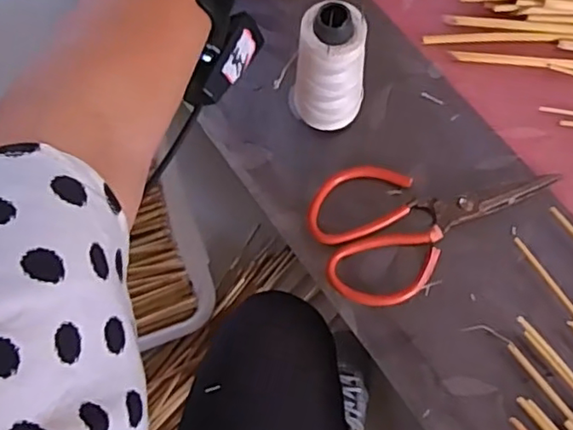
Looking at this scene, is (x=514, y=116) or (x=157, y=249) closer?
(x=514, y=116)

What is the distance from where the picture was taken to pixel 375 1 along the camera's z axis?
20.43 inches

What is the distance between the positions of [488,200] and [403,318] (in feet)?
0.356

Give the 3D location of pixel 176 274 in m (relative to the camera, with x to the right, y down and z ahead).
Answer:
(-0.160, 0.087, 0.891)

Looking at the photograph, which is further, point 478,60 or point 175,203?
point 175,203

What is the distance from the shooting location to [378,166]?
46.8 cm

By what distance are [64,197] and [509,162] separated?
0.341 meters

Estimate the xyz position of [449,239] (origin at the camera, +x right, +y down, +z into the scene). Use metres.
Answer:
(0.121, 0.018, 0.451)

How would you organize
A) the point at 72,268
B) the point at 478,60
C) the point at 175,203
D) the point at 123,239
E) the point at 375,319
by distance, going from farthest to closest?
the point at 175,203 > the point at 478,60 > the point at 375,319 > the point at 123,239 > the point at 72,268

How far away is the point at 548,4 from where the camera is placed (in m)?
0.497

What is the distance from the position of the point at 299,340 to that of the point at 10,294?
0.288m

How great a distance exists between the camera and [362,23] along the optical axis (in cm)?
39.3

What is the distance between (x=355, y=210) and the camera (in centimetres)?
46.0

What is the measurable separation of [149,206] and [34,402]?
0.725 m

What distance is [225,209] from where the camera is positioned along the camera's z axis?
90.2 cm

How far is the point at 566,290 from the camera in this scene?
44.0cm

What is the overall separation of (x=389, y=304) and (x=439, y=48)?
0.714 ft

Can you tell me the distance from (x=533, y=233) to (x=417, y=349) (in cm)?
12.2

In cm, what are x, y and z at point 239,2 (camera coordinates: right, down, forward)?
(-3.8, -17.4, 50.2)

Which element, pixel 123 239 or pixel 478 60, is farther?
pixel 478 60

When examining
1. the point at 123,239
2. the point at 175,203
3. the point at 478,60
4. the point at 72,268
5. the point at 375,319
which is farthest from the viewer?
the point at 175,203

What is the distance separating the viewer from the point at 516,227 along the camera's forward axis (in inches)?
17.88

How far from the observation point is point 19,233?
23.5cm
